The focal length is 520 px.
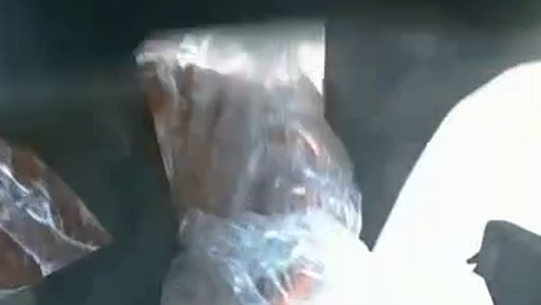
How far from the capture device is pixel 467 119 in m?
0.264

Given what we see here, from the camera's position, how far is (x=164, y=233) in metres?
0.102

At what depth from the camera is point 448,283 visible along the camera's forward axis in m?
0.205

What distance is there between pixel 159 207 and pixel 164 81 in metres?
0.028

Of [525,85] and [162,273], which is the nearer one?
[162,273]

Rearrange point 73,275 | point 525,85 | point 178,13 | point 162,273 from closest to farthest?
point 178,13 → point 73,275 → point 162,273 → point 525,85

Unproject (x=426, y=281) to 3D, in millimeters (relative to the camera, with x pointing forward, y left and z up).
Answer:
(205, -62, -51)

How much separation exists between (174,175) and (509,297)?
0.225 feet

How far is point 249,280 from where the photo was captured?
99mm

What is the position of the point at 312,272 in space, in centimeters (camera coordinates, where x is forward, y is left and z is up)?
(10.0, -0.8, -2.3)

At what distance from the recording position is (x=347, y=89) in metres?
0.101

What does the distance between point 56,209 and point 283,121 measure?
4.7 centimetres

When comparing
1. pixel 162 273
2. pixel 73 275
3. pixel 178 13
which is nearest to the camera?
pixel 178 13

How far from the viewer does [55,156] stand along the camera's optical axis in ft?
0.291

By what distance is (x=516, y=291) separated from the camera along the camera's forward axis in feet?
0.306

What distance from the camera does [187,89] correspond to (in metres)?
0.109

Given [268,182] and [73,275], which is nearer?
[73,275]

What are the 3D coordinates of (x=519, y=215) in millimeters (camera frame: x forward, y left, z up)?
(226, -109, -28)

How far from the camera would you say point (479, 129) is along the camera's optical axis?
25.9 centimetres

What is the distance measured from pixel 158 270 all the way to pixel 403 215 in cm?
15.2

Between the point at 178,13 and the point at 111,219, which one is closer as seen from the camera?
the point at 178,13

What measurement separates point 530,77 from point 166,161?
246mm
